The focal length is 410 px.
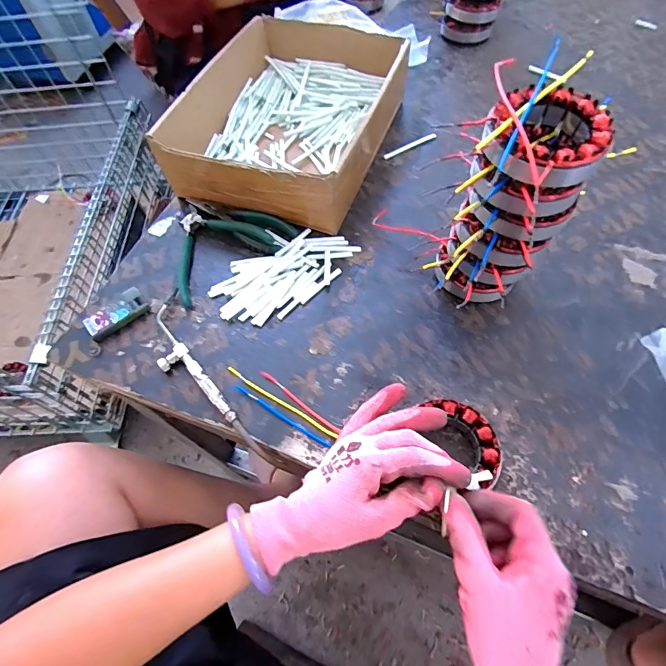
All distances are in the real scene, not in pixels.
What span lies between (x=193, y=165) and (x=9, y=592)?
48.6cm

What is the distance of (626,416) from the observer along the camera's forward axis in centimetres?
37.9

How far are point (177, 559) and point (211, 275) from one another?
29.8 centimetres

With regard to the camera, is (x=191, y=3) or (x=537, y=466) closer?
(x=537, y=466)

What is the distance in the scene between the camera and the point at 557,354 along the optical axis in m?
0.417

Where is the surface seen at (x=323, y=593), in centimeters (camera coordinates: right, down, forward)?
(-1.9, 50.3, 79.8)

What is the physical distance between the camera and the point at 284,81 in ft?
2.085

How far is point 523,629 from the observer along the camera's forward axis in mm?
249

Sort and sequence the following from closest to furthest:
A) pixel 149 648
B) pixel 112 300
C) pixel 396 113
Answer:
1. pixel 149 648
2. pixel 112 300
3. pixel 396 113

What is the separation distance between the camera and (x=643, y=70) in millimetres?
651

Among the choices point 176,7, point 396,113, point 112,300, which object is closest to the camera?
point 112,300

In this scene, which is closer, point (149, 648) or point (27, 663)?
point (27, 663)

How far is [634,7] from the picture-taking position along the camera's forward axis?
0.745 m

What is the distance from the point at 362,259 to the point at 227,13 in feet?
2.106

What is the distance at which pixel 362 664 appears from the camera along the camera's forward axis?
744mm

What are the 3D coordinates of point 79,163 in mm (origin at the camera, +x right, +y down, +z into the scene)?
(-743, -499, 1194)

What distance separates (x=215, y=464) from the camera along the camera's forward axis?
38.31 inches

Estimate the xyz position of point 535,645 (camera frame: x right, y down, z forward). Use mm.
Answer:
(120, 185, 246)

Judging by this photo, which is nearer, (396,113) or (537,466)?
(537,466)

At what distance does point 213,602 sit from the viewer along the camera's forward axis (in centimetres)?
29.8

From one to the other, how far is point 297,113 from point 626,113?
48.1 cm

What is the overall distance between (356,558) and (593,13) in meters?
1.123

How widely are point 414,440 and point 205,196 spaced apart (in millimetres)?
397
